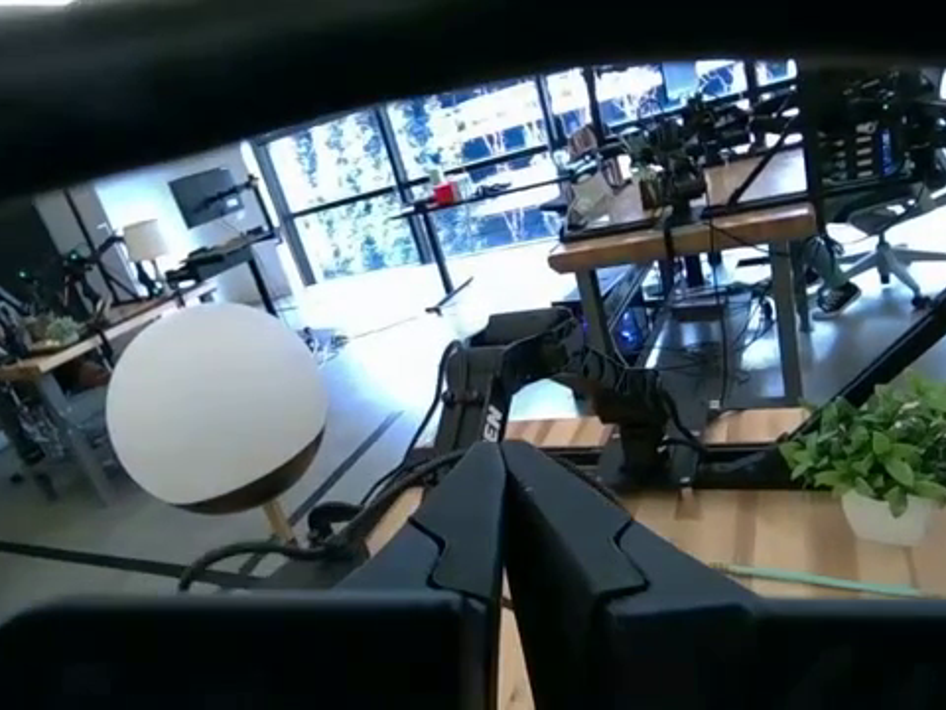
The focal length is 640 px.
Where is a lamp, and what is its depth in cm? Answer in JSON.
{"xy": [215, 413], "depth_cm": 55.8}
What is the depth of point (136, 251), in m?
3.80
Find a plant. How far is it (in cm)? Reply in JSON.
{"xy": [905, 454], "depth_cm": 54.1}
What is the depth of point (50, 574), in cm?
284.7
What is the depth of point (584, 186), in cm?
222.2
